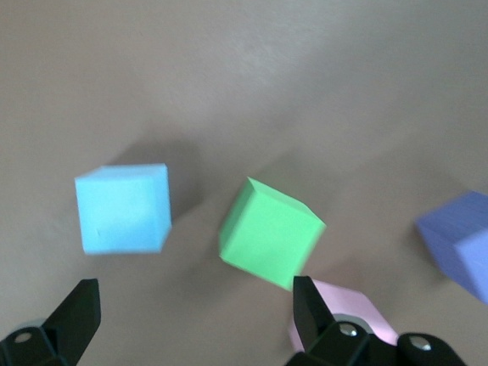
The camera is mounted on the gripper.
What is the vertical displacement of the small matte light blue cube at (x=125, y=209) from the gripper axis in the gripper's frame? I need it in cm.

up 1.3 centimetres

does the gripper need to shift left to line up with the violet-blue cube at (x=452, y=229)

no

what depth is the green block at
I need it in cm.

about 25.4 centimetres

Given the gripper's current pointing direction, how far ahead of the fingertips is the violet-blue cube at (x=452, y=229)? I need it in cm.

about 10.9 centimetres

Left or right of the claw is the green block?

right

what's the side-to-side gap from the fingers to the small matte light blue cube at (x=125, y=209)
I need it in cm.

left 6.1 centimetres

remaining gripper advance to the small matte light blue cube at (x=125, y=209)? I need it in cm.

about 9.5 centimetres

